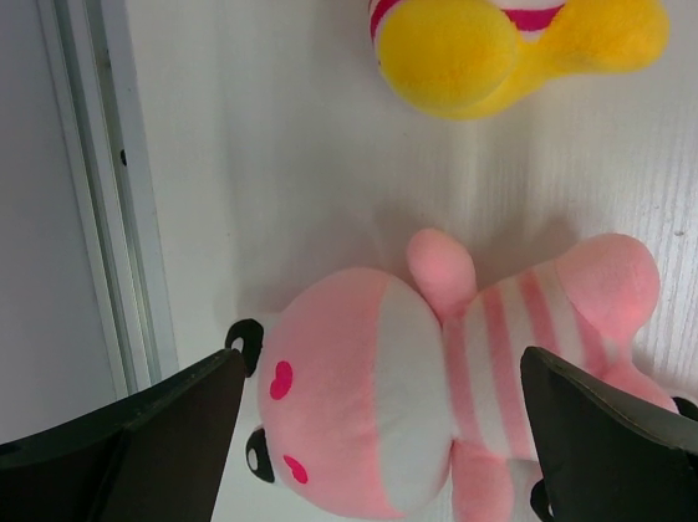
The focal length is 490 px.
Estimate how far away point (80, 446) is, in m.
0.076
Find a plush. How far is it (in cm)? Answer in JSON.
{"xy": [460, 59], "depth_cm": 14.4}
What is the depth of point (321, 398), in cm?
19.3
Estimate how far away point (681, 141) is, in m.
0.220
